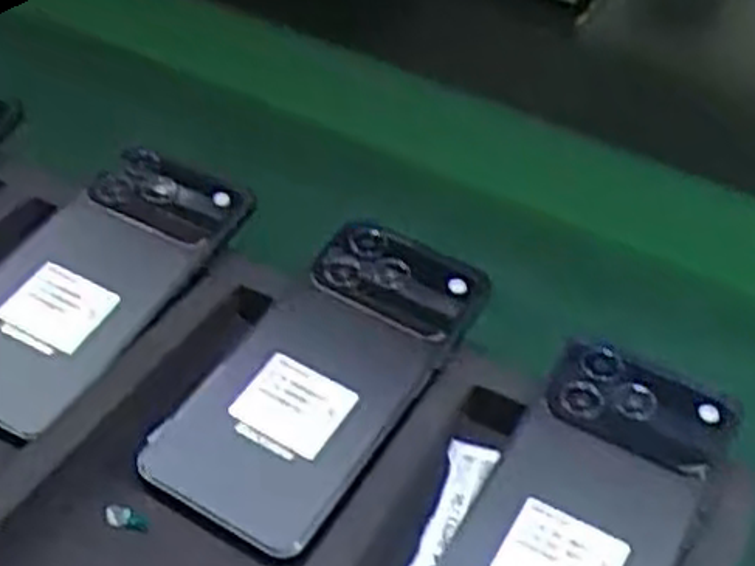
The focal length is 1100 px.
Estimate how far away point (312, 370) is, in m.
0.465
